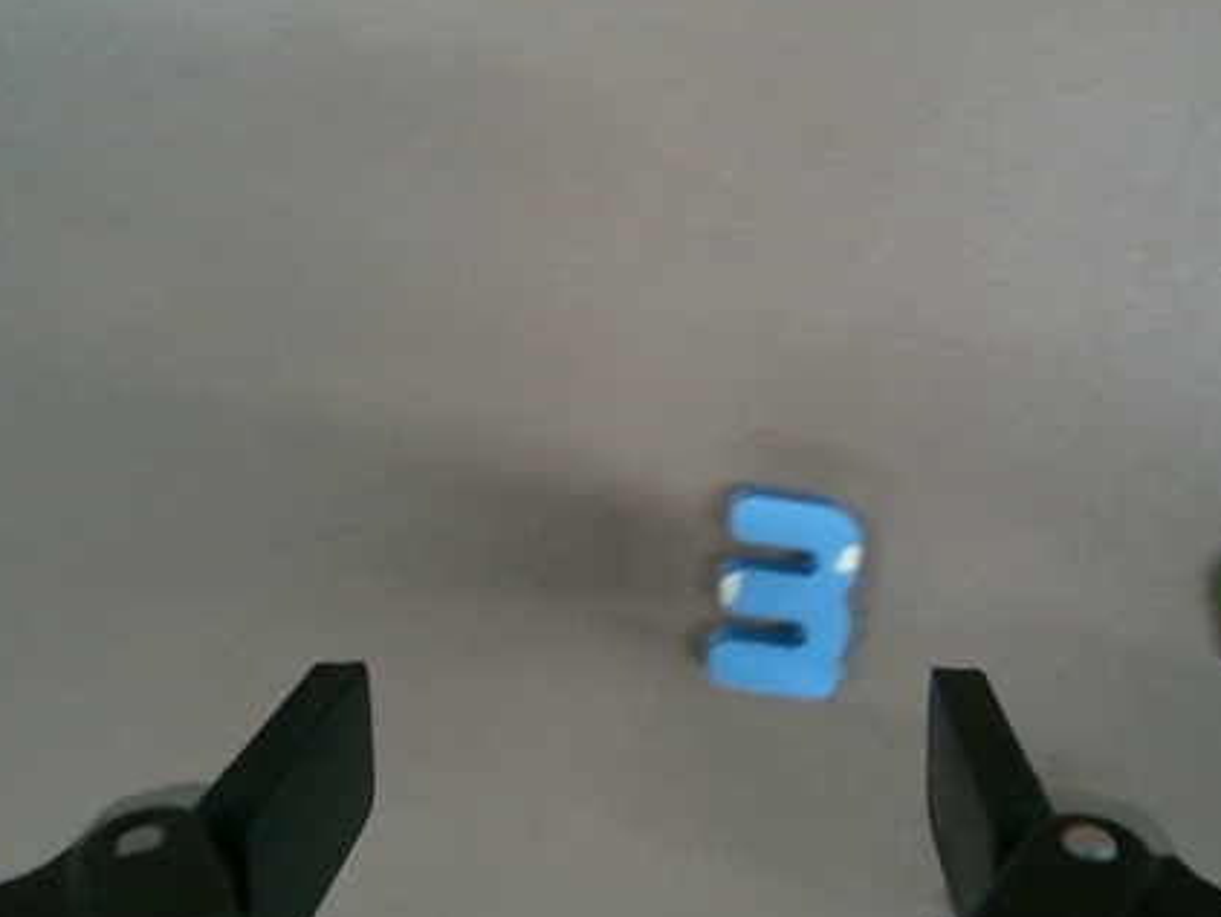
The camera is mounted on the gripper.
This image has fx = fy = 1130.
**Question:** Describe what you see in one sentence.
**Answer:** A small blue piece shaped like an m or a 3, with a couple of white spots, lies on a plain greyish surface, with two dark gripper fingers at the bottom of the view.

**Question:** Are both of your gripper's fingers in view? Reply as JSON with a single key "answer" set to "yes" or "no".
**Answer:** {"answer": "yes"}

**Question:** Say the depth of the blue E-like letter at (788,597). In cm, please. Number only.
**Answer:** 20.2

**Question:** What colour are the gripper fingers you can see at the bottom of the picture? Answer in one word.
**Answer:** Black

